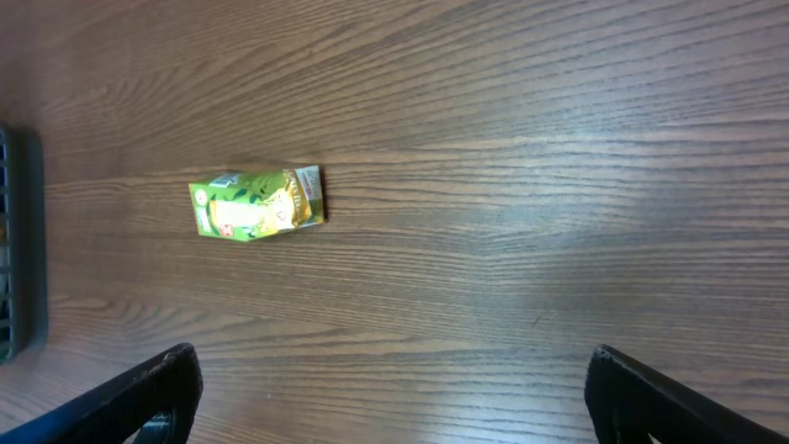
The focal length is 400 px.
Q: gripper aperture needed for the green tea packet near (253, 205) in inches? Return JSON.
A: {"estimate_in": 2.5}
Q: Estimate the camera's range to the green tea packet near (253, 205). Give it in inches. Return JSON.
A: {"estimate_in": 14.1}
